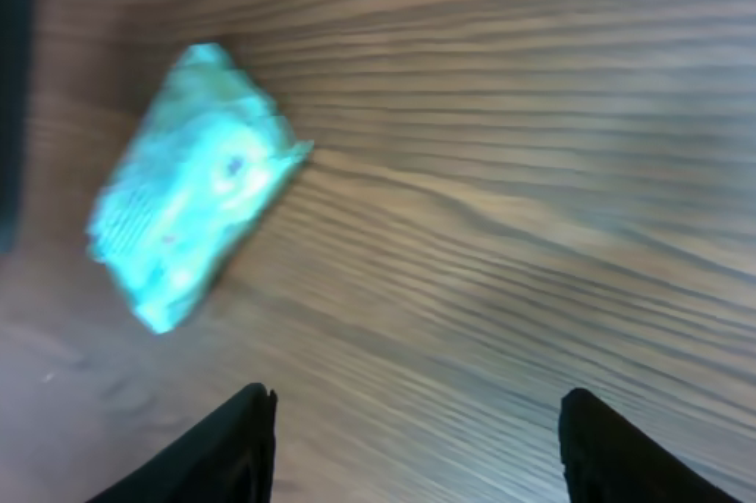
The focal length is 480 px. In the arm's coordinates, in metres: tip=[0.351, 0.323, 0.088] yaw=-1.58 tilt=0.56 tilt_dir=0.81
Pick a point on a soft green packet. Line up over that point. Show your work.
Soft green packet: at (215, 157)
Going straight down, the gripper lands at: (534, 316)
Error right in the image: about -0.141 m
Error up in the image: about 0.063 m
Image right, in the arm's axes = (cos(yaw), sin(yaw)) = (cos(-1.58), sin(-1.58)) = (-0.009, -1.000)
Image up, in the arm's axes = (-sin(yaw), cos(yaw)) = (1.000, -0.009)
Move = error right * image right + error up * image up = -0.141 * (-0.009, -1.000) + 0.063 * (1.000, -0.009) = (0.064, 0.140) m
Target = tip + move = (0.351, 0.323) + (0.064, 0.140) = (0.415, 0.463) m
Distance to move = sqrt(0.064^2 + 0.140^2) = 0.154 m
Lined up before moving (within 0.02 m)? 0.154 >= 0.02, so no
